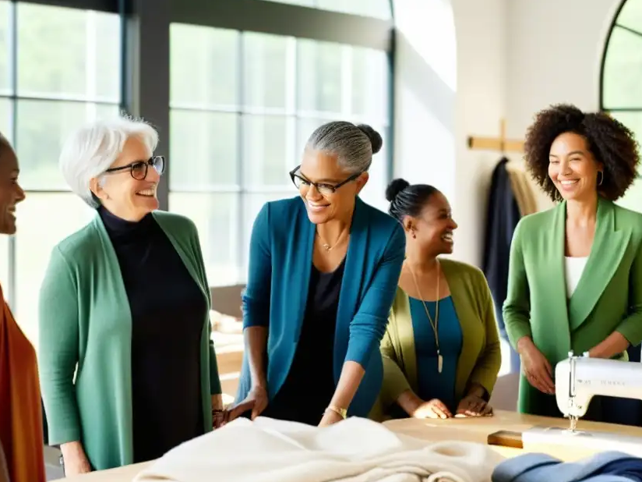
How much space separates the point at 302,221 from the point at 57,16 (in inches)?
83.6

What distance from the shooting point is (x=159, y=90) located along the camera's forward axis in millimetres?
4990

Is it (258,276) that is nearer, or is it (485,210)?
(258,276)

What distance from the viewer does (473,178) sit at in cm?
665

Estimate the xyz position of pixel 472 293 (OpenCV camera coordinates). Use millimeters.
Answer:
(464, 161, 3519)

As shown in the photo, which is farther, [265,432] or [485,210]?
[485,210]

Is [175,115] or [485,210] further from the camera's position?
[485,210]

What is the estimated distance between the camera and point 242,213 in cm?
573

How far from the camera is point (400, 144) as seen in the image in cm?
674

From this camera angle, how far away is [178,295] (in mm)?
2804

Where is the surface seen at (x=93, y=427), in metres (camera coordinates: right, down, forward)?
(-0.54, 0.44, 2.73)

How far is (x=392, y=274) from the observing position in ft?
9.83

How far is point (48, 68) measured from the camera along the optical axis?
4.68 m

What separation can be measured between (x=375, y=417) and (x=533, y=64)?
3981mm

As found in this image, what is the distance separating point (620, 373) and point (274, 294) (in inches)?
35.3

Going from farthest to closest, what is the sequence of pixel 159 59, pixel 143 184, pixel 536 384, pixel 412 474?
pixel 159 59, pixel 536 384, pixel 143 184, pixel 412 474

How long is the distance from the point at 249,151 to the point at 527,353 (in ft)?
8.82

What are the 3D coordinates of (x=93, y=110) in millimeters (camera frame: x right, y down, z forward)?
(-971, -556, 4879)

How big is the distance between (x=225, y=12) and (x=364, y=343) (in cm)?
295

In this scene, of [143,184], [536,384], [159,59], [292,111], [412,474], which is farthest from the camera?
[292,111]

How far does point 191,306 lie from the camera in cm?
282

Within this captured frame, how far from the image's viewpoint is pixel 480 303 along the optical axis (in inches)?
139

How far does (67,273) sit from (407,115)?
13.9 feet
